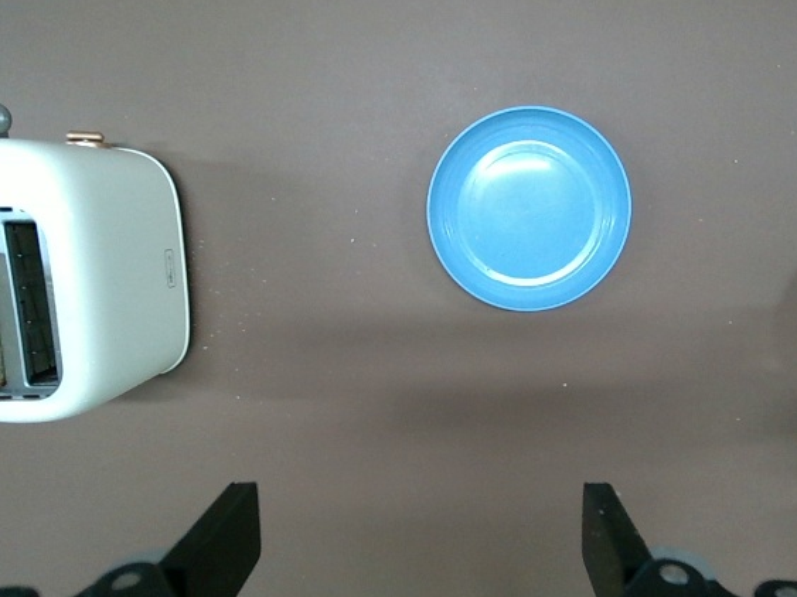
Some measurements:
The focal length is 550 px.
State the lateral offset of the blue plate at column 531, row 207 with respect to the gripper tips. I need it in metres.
0.083 metres right, more or less.
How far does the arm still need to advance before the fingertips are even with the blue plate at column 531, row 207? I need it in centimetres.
39.3 centimetres along the approach axis.
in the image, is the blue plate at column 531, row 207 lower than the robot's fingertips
No.
